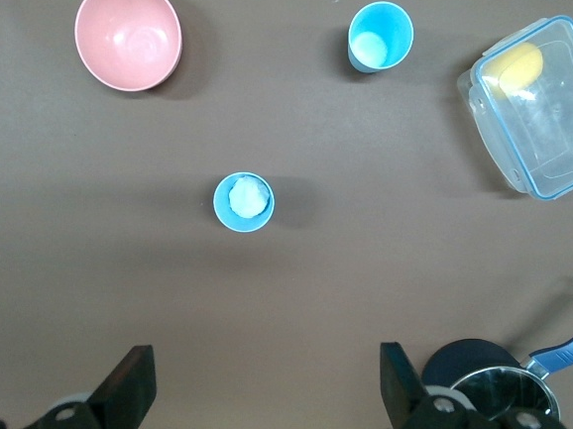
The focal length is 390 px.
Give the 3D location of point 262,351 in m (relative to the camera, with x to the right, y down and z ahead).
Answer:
(-0.038, 0.215, 0.605)

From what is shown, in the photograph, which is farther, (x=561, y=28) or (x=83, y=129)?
(x=83, y=129)

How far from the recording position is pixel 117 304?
59.8 centimetres

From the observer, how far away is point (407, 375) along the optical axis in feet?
0.397

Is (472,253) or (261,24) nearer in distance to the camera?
(261,24)

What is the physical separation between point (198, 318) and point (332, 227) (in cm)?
25.1

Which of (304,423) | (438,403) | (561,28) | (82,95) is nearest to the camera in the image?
(438,403)

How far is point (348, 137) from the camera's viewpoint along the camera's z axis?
0.544 m

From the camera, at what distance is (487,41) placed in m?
0.516

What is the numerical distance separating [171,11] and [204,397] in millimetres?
570

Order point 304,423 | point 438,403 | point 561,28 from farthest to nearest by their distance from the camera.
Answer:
point 304,423
point 561,28
point 438,403

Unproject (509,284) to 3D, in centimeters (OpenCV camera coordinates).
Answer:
(33.9, 10.7, 57.6)

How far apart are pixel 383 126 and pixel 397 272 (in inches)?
8.61

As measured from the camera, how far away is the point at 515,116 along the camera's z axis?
0.465m

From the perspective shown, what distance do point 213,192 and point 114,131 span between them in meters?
0.166

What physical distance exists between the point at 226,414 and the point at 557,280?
561mm

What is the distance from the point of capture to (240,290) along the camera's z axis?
0.589 metres

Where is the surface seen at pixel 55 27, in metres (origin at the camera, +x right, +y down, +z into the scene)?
(-0.321, -0.260, 0.530)

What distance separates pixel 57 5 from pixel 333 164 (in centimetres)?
44.0

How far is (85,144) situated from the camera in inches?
21.90

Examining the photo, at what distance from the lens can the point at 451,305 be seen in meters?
0.584

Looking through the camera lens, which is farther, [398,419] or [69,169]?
[69,169]

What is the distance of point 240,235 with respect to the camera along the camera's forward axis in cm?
57.4
